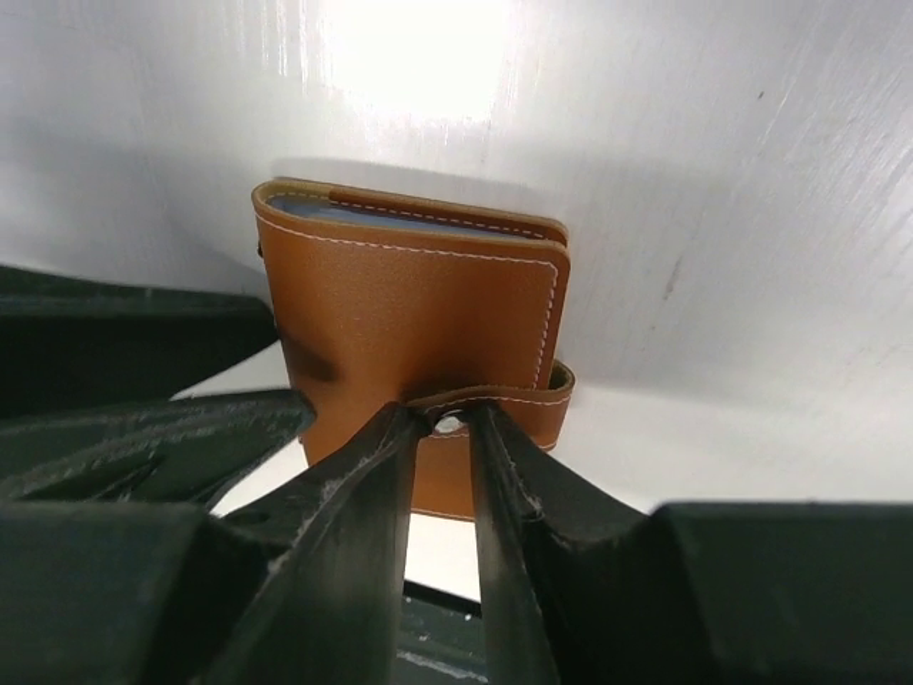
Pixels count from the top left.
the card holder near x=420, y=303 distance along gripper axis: 0.6 inches.
